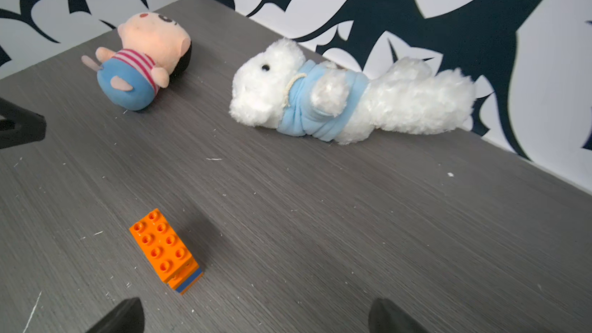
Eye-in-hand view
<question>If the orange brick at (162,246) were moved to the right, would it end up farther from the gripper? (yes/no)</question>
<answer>no</answer>
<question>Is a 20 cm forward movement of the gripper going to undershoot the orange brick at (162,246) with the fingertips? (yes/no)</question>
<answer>no</answer>
